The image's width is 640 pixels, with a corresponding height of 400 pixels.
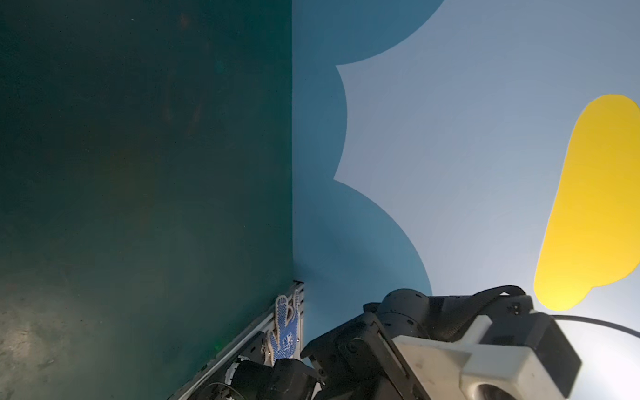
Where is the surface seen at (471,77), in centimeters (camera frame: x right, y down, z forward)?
(26.9, -19.5, 60.6)

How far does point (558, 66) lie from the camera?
0.562 m

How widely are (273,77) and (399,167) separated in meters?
0.294

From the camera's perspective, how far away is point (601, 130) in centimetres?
55.1

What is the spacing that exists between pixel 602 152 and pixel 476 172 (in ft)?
0.604

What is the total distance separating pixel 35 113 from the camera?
9.65 inches

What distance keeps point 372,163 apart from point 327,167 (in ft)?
0.325

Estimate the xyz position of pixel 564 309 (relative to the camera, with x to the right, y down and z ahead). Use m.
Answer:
(0.472, 0.198, 0.593)

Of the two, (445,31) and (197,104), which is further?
(445,31)

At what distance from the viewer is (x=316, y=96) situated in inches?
26.89

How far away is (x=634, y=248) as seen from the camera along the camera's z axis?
1.802ft

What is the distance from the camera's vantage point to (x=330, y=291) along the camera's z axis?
0.755 m

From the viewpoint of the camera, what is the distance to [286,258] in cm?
68.0

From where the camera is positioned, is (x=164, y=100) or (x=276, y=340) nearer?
(x=164, y=100)

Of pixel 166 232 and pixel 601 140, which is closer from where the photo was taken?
pixel 166 232

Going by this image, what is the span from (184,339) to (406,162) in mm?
507

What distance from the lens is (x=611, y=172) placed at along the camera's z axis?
55.2 cm

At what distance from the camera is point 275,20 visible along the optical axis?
58.5 cm

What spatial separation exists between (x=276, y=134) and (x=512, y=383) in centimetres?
54.4

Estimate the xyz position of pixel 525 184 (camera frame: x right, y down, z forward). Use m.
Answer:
(0.374, -0.021, 0.595)

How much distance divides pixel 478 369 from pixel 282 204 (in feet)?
1.765

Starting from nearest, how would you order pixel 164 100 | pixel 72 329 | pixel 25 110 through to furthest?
pixel 25 110, pixel 72 329, pixel 164 100

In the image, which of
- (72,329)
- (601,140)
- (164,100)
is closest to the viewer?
(72,329)
